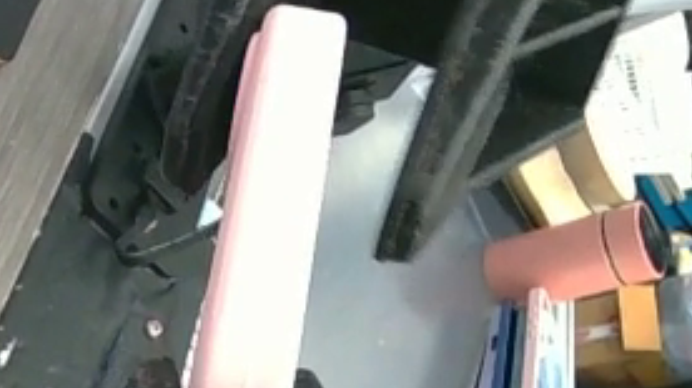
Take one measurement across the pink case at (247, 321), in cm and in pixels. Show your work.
Real size ≈ 1.2 cm
Opposite edges: (202, 314), (301, 330)
Size in the image = √((301 − 202)² + (330 − 314)²) = 100 px
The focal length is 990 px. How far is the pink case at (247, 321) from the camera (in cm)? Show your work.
Distance from the camera = focal length × real size ÷ size in the image = 990 × 1.2 ÷ 100 = 11.9 cm
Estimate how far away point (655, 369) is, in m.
3.170
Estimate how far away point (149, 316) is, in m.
0.490
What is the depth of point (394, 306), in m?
0.698
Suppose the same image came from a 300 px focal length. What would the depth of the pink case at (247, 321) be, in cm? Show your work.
Distance from the camera = focal length × real size ÷ size in the image = 300 × 1.2 ÷ 100 = 3.6 cm
